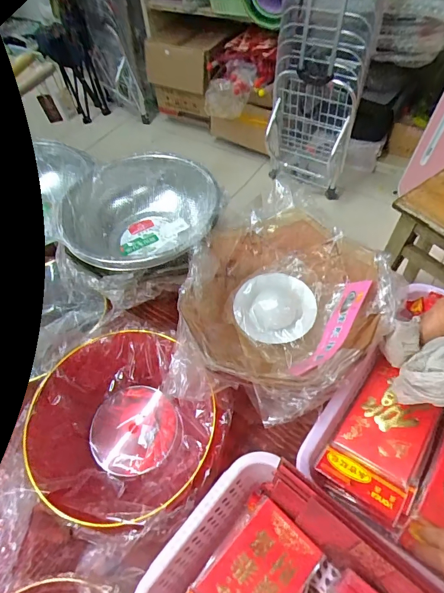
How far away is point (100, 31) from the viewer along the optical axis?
1632 mm

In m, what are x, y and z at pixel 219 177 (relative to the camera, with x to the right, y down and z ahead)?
(-0.013, -0.573, 1.830)

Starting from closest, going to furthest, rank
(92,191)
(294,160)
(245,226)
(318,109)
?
1. (245,226)
2. (92,191)
3. (318,109)
4. (294,160)

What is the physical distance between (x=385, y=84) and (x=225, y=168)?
788mm

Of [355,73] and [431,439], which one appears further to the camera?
[355,73]

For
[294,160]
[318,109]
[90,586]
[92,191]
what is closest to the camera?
[90,586]

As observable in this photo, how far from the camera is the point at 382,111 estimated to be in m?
1.370

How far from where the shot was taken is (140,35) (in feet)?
5.483

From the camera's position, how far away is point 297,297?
1.823ft

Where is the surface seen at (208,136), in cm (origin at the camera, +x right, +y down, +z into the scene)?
(-6.5, -77.8, 185.8)

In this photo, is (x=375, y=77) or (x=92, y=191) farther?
(x=375, y=77)

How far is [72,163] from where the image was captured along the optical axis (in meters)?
0.795

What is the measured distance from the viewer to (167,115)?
1819 millimetres

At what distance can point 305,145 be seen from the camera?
4.809ft

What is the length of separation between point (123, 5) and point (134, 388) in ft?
5.453

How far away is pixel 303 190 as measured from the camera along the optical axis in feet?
5.058

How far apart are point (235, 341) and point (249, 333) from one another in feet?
0.088

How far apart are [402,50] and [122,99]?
1348mm

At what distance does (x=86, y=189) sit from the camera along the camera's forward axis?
63.7 cm

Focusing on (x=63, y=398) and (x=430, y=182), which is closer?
(x=63, y=398)

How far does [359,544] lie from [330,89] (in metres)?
1.275

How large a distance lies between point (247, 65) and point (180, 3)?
0.379 m

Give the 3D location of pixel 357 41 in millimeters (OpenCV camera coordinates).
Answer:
(410, -770, 1153)
